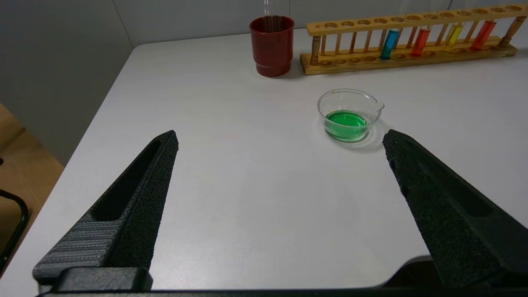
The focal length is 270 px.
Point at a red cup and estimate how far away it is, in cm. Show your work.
Position in the image: (272, 42)
Opposite edges: (271, 16), (275, 76)
Size in the image = √((275 - 271)² + (76 - 16)²) = 60 px
Actual size ≈ 11.3 cm
Depth = focal length × actual size / size in the image = 270 × 11.3 / 60 = 50.9 cm
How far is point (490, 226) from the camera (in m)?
0.07
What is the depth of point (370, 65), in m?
0.50
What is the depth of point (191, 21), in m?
0.65
